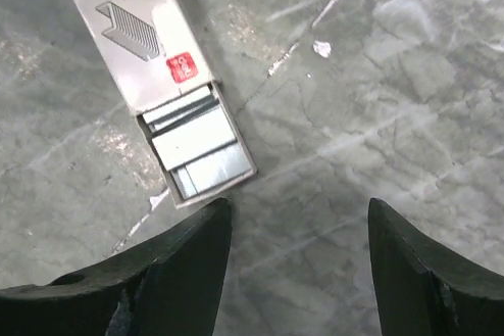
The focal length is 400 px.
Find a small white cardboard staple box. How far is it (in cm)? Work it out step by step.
Pixel: (138, 26)
Edges: (120, 91), (200, 51)
Size in the image = sqrt((200 - 120)^2 + (91 - 51)^2) = 89 px
Actual size ≈ 3.0 cm
Depth = focal length * actual size / size in the image = 400 * 3.0 / 89 = 13.5 cm
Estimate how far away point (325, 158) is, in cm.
15.4
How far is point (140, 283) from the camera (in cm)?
7.5
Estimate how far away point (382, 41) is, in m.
0.153
